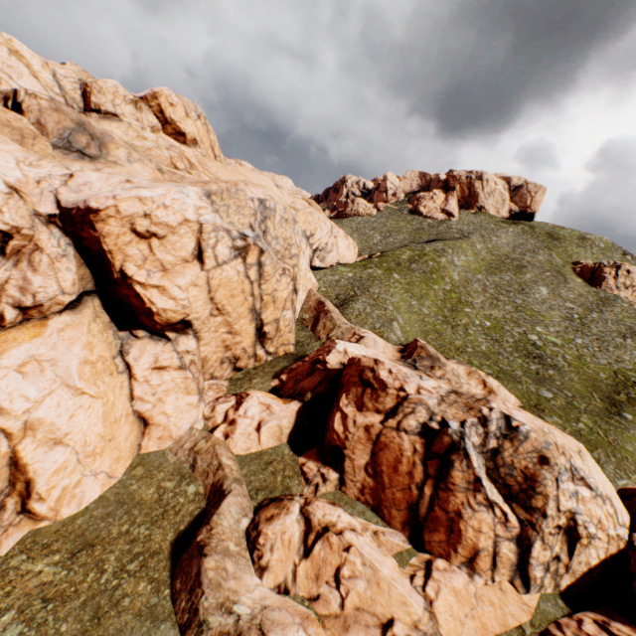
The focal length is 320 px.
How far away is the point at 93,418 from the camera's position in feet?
56.4

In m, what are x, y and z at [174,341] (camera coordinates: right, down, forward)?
(-9.93, 1.62, 22.00)

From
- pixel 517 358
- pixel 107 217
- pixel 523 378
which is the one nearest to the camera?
pixel 107 217

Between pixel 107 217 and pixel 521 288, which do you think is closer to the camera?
pixel 107 217

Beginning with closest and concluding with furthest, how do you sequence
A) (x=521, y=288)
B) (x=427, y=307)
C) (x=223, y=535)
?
(x=223, y=535) → (x=427, y=307) → (x=521, y=288)

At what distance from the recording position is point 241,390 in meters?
26.1

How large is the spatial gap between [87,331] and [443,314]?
1622 inches

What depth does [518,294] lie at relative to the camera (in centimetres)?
5316

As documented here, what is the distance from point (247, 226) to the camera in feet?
82.7

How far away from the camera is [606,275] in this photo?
59969 mm

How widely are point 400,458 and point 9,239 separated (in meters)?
24.5

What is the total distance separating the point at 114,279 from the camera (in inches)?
782

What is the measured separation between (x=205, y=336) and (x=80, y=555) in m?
13.5

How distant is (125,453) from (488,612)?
785 inches

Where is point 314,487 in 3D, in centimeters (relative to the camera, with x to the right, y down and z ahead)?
(-20, 991, 1859)

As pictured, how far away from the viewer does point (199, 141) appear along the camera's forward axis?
43.5 metres

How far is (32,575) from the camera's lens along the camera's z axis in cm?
1284

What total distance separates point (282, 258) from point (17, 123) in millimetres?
21611

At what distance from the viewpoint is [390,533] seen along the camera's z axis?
16.8 m

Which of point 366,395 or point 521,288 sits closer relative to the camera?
point 366,395

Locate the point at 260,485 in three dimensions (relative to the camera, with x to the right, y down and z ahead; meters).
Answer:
(-3.32, 9.74, 18.50)

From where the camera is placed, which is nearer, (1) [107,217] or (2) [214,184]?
(1) [107,217]

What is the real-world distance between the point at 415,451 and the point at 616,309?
184 ft
